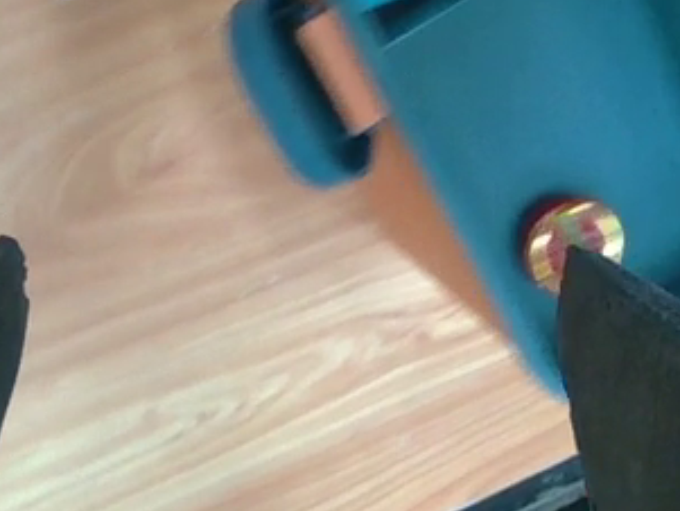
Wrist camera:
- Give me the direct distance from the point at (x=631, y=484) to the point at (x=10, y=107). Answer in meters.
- approx. 0.25 m
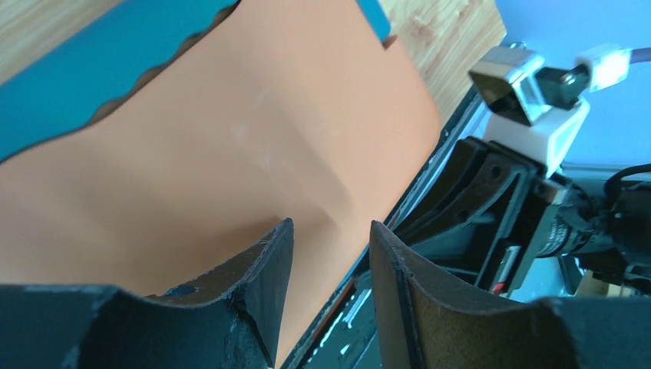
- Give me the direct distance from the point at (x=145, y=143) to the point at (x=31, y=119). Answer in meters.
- approx. 0.03 m
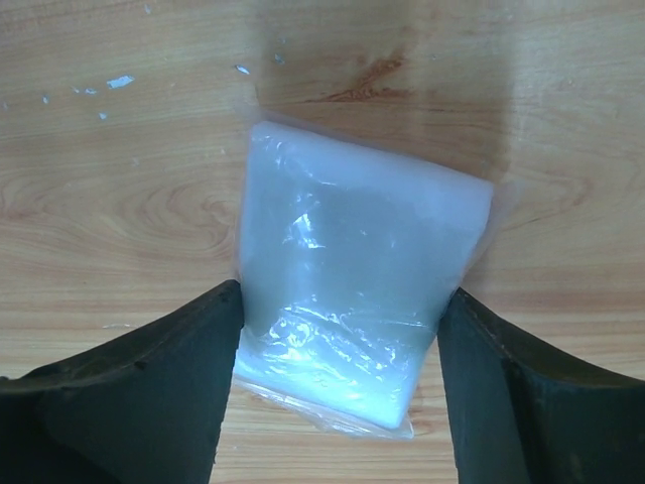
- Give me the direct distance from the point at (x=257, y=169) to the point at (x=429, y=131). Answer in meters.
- approx. 0.05 m
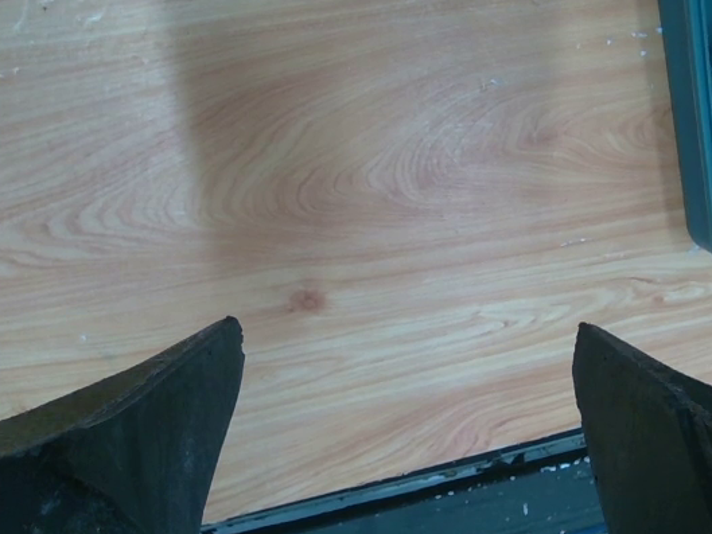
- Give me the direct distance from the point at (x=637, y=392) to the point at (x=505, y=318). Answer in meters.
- approx. 0.19 m
